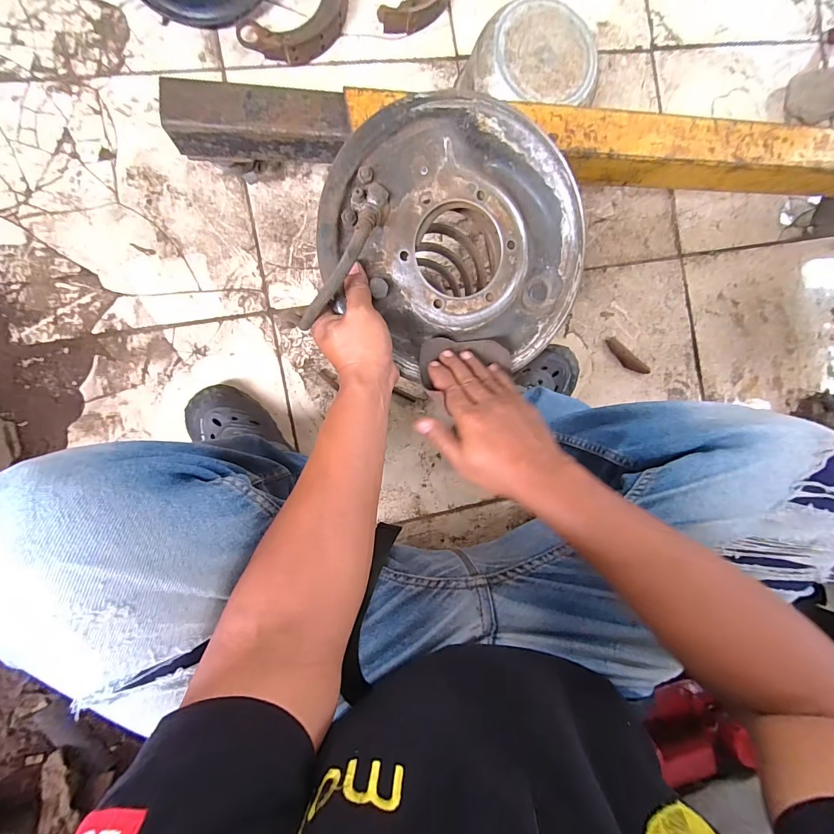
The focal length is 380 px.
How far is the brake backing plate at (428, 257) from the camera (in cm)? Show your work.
Opposite edges: (427, 92), (427, 386)
True span ~ 29.2 cm
Apparent span = 386 - 92 = 294 px
Distance from the camera = focal length * true span / apparent span = 380 * 29.2 / 294 = 37.7 cm
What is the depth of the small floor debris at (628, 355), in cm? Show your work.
Opposite edges: (605, 339), (646, 374)
True span ~ 10.8 cm
Apparent span = sqrt((646 - 605)**2 + (374 - 339)**2) = 54 px
Distance from the camera = focal length * true span / apparent span = 380 * 10.8 / 54 = 76.0 cm
